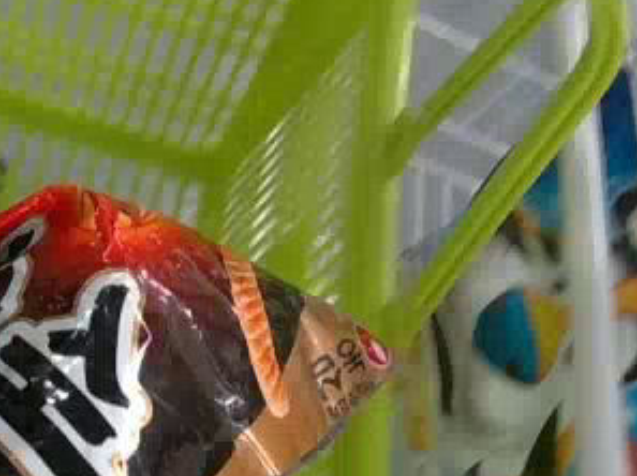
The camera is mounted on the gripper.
- farther of pixel column 464, row 354 and pixel column 460, row 247: Pixel column 464, row 354
- farther of pixel column 599, row 266 and pixel column 631, row 239: Pixel column 631, row 239
- farther of pixel column 595, row 294 and pixel column 627, row 138: Pixel column 627, row 138
